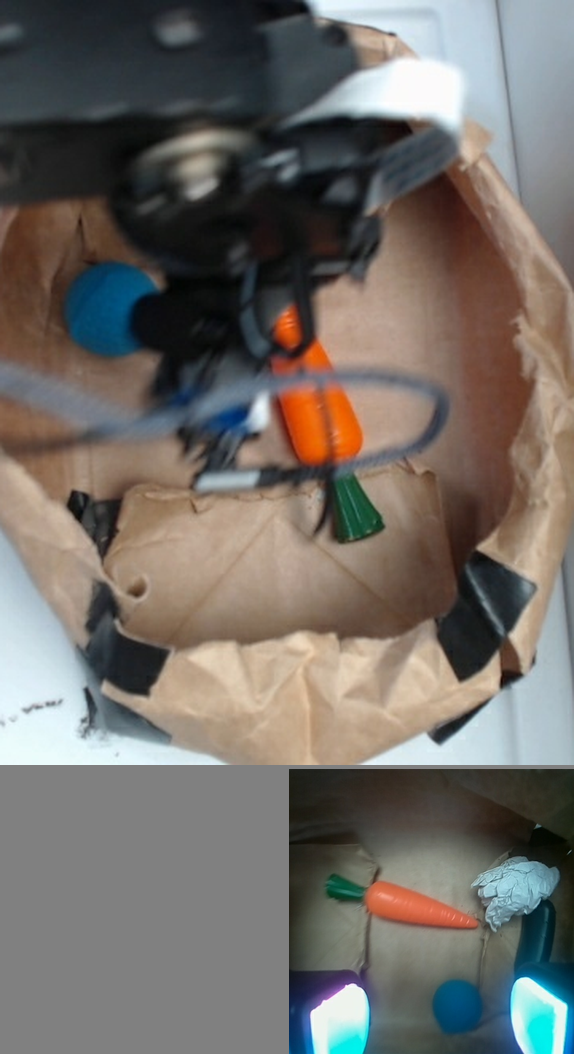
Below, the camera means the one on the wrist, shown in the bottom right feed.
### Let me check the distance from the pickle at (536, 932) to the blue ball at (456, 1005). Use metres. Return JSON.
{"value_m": 0.087}

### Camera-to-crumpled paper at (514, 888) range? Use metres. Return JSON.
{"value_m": 0.128}

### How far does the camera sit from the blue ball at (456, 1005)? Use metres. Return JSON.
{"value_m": 0.143}

